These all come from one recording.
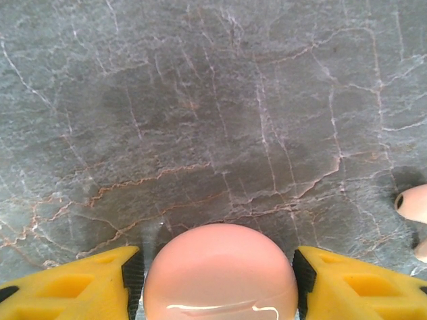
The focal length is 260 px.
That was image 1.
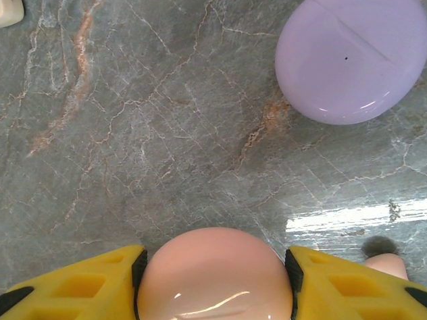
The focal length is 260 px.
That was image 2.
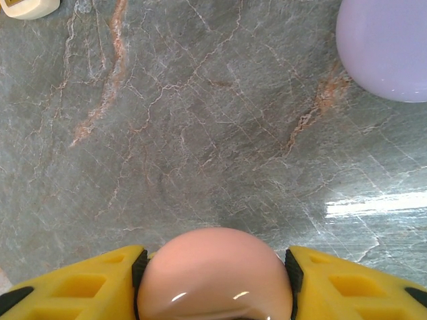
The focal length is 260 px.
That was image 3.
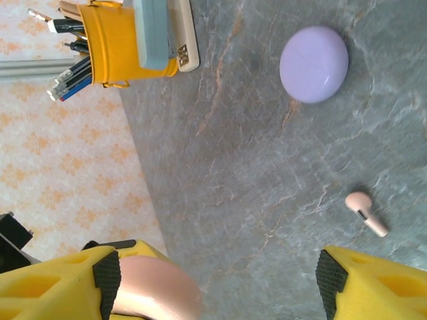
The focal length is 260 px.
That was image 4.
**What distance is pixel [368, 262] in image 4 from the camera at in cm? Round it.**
7

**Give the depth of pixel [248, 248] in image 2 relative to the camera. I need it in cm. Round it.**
8

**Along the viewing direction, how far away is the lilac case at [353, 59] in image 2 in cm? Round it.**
9

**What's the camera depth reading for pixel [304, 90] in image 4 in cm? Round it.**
18

